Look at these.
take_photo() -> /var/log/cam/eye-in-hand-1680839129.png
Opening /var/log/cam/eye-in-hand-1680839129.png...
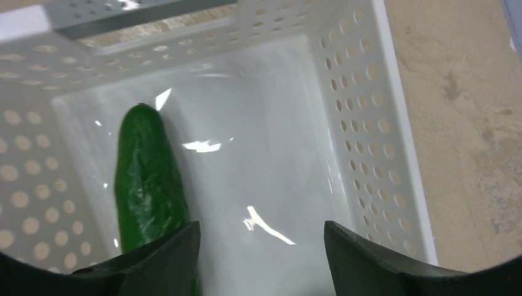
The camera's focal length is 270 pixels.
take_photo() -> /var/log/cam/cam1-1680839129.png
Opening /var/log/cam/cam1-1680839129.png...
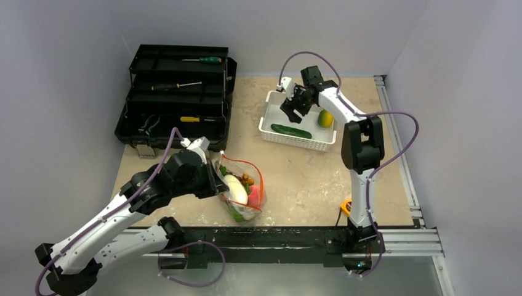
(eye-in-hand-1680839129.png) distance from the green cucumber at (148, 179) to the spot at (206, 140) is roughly 2.0 in
